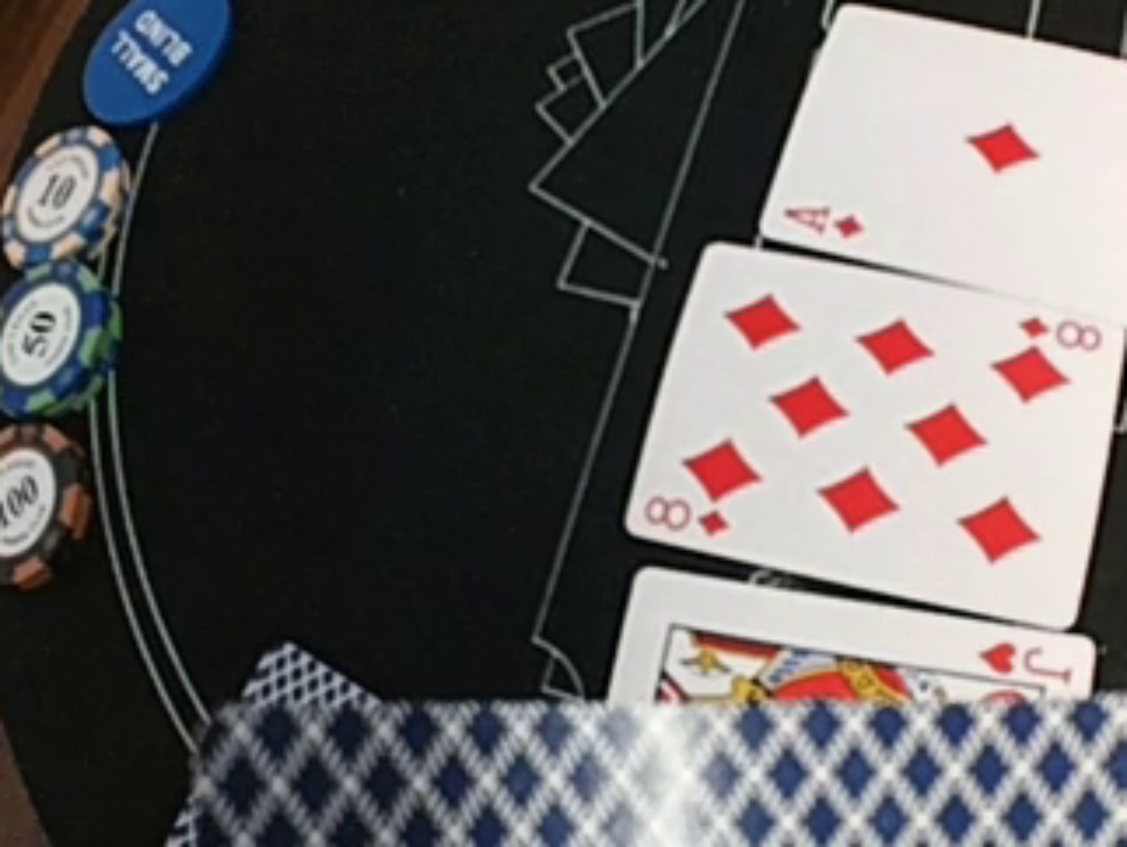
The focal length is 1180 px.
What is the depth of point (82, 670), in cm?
23.6
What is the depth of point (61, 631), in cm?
24.0
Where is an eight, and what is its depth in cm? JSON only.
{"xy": [880, 407], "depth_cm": 21.8}
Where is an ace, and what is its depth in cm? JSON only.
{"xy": [1006, 173], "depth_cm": 22.7}
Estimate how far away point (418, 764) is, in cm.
6.2
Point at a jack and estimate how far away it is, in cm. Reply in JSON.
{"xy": [841, 670], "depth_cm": 20.6}
